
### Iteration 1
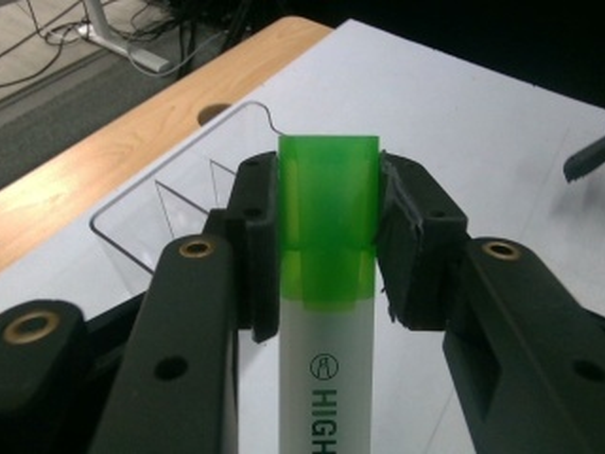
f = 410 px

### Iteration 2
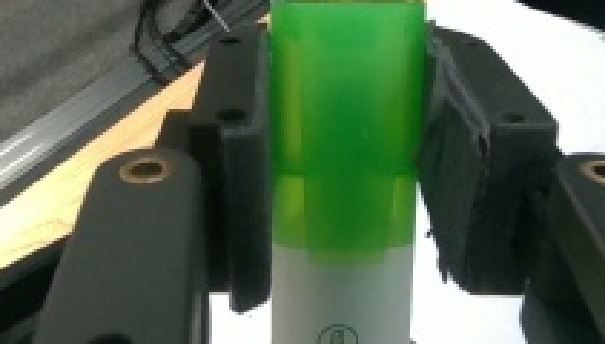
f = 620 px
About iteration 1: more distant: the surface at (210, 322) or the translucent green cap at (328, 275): the translucent green cap at (328, 275)
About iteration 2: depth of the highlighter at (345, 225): 10.7 cm
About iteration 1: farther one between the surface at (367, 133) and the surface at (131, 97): the surface at (131, 97)
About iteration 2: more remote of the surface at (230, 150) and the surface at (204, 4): the surface at (204, 4)
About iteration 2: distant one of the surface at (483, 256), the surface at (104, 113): the surface at (104, 113)
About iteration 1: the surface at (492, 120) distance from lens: 43.7 cm
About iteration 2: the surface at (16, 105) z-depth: 132.2 cm
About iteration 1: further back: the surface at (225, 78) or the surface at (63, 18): the surface at (63, 18)
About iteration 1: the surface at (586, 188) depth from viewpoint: 37.9 cm
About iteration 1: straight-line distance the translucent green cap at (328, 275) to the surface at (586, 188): 37.8 cm
